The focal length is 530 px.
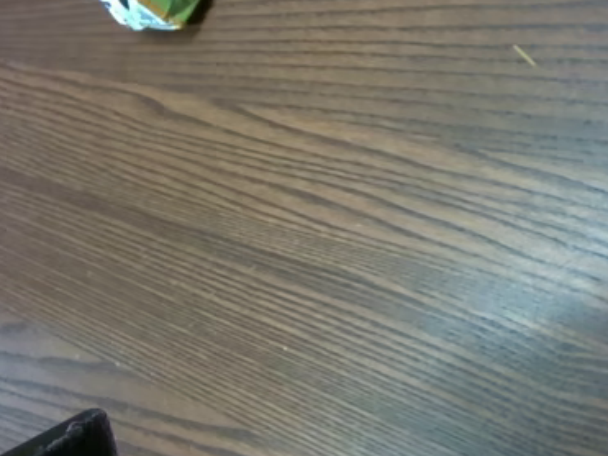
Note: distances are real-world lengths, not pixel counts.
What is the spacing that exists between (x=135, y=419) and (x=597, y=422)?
0.241 metres

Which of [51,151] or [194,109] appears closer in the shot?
[194,109]

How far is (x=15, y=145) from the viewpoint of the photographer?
38.9 centimetres

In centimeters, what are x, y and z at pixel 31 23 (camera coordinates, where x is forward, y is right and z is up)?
(39.9, -18.7, 14.2)

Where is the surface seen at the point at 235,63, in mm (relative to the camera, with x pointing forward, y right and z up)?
(310, -38, 93)

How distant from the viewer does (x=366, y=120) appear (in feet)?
0.874

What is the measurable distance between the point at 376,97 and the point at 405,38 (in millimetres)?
32

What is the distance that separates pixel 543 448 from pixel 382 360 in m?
0.079

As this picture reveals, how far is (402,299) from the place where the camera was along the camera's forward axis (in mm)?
245

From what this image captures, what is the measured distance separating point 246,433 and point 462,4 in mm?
239

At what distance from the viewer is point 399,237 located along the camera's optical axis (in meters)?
0.250

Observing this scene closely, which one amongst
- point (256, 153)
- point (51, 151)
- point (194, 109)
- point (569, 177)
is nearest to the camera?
point (569, 177)

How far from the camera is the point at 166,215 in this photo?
318 mm

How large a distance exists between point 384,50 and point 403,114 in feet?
0.119

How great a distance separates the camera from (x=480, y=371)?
8.78 inches

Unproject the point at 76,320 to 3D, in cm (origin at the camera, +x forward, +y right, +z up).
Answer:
(34.0, -13.7, -5.7)

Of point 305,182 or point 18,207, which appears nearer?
point 305,182

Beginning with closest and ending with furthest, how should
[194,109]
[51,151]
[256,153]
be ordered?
[256,153]
[194,109]
[51,151]

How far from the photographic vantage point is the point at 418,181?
249 mm

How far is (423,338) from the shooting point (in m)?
0.237

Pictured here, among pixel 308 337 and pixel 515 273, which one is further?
pixel 308 337

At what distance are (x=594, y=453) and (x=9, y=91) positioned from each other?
422 millimetres

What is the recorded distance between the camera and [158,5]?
301 millimetres
